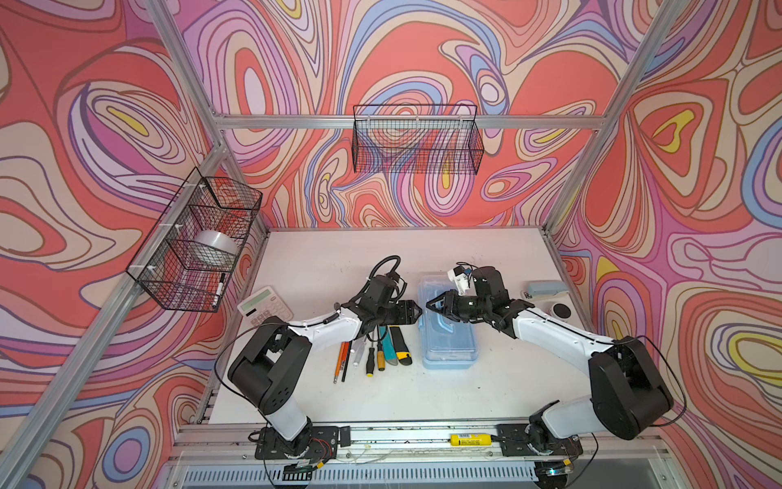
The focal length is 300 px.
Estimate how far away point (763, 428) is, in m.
0.539
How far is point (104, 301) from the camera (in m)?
0.579
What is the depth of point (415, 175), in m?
1.108
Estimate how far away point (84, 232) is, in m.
0.543
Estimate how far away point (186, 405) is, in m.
0.798
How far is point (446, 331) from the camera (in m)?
0.813
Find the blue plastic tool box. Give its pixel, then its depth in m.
(447, 343), 0.833 m
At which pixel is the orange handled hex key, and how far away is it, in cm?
(341, 355), 89.0 cm
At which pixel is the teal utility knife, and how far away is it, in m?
(390, 353), 0.898 m
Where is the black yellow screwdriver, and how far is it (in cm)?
(370, 369), 84.8 cm
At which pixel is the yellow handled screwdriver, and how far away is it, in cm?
(381, 357), 87.7 cm
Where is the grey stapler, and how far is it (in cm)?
(534, 288), 98.4 cm
